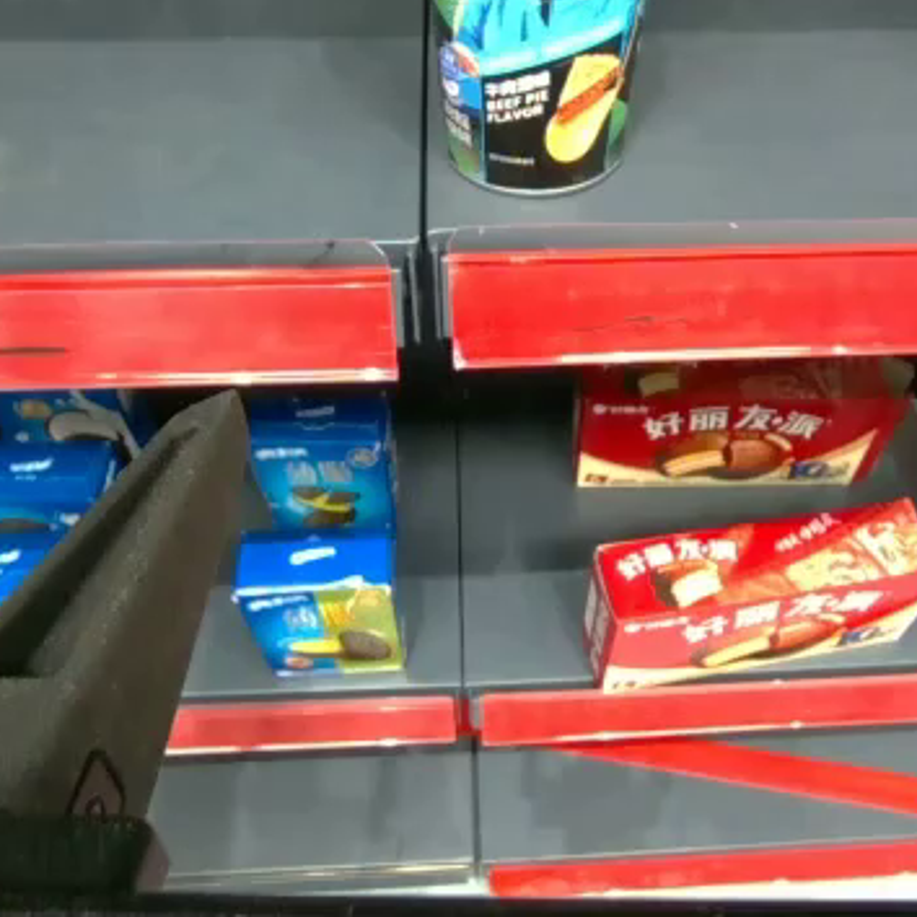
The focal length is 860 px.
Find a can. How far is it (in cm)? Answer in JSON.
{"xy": [534, 40], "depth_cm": 24.9}
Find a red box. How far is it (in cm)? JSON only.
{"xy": [736, 597], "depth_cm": 50.7}
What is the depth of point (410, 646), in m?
0.579
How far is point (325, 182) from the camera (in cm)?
29.3
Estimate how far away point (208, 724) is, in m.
0.551
